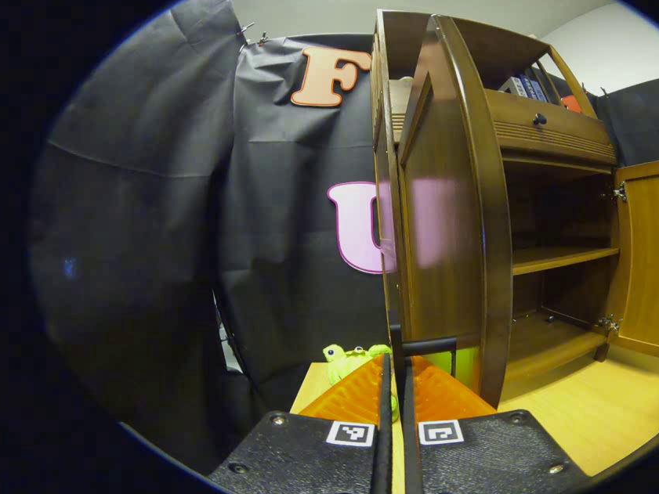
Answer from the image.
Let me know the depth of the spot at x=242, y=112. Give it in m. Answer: 0.610
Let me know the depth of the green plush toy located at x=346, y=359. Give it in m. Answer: 0.459
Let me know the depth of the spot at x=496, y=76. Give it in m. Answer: 0.564
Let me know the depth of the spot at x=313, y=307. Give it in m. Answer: 0.749
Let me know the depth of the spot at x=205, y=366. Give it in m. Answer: 0.464
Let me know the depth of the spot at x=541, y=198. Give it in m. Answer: 0.604
